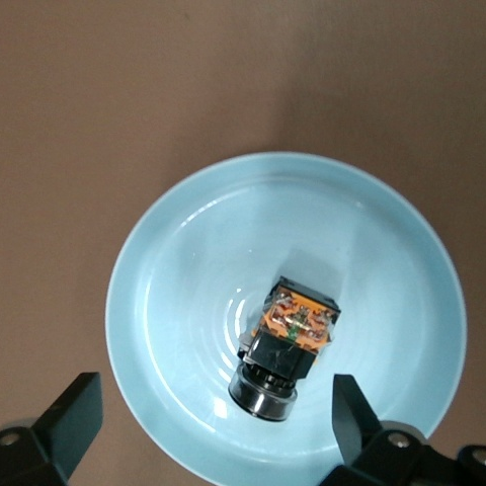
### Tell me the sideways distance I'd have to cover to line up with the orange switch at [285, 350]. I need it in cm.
3.1 cm to the right, more or less.

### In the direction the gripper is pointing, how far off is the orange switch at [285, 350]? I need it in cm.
2.8 cm more.

